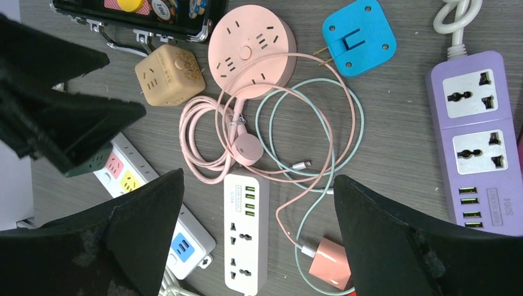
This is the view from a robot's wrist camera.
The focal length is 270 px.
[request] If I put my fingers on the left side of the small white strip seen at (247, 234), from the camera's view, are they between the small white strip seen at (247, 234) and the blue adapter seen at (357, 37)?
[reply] no
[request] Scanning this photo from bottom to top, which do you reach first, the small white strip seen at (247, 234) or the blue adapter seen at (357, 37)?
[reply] the small white strip
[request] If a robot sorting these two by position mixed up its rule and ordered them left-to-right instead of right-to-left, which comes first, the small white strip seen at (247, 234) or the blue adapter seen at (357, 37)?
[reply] the small white strip
